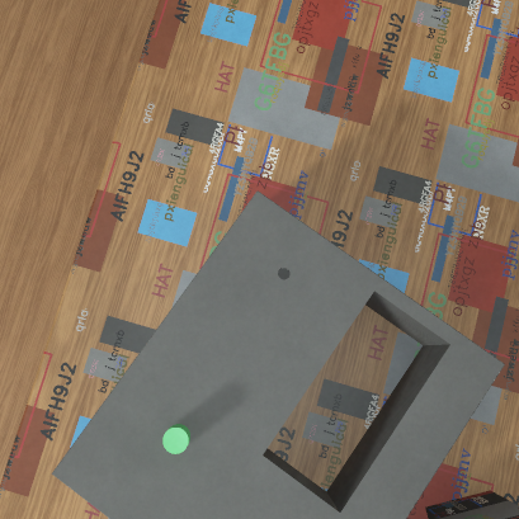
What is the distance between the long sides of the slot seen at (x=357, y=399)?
5.5cm
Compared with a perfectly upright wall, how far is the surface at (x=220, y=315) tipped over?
90 deg
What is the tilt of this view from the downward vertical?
7 deg
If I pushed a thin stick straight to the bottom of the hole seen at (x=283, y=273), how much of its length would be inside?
0.4cm
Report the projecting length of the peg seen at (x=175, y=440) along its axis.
2.2cm
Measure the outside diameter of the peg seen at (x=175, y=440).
1.4cm
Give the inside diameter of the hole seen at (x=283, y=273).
0.7cm
